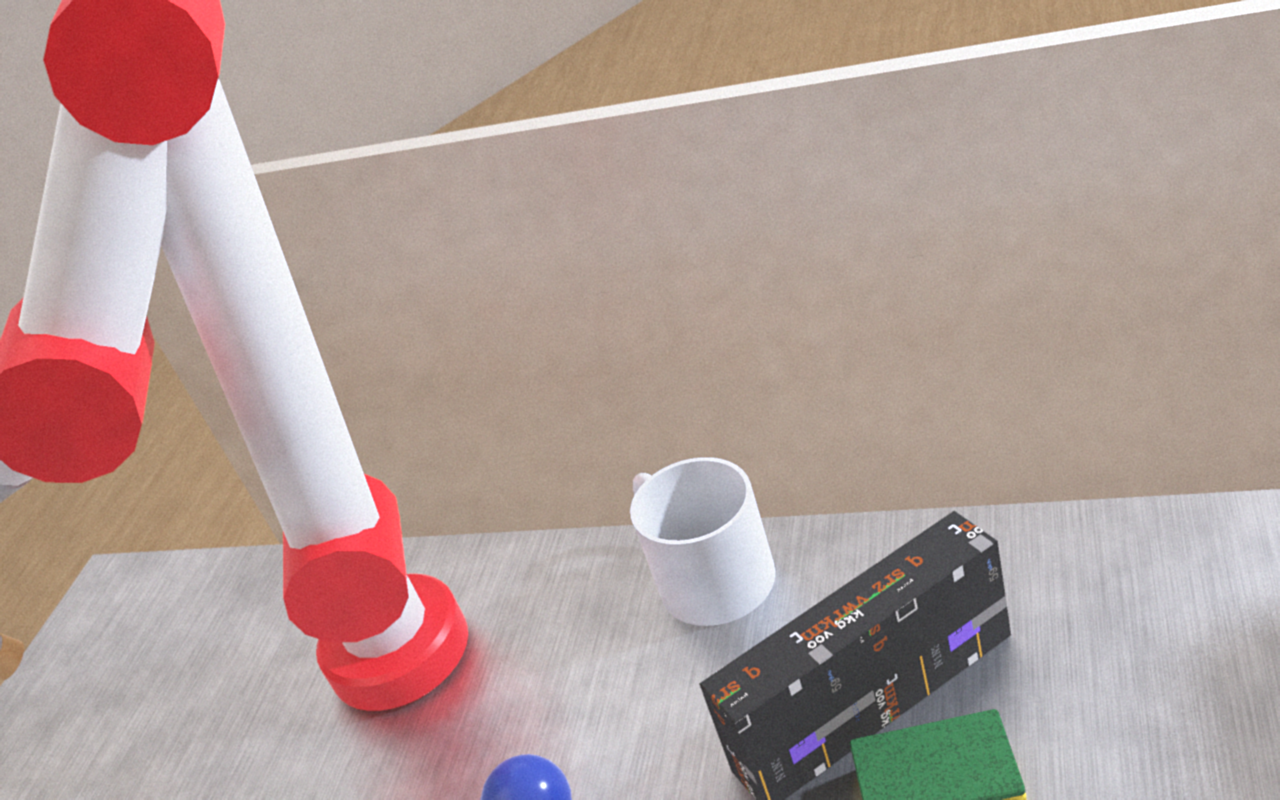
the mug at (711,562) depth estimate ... 87.9 centimetres
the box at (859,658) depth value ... 76.7 centimetres
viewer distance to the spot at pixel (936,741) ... 75.8 centimetres
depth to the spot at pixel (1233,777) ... 72.3 centimetres
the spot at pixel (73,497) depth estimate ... 299.3 centimetres
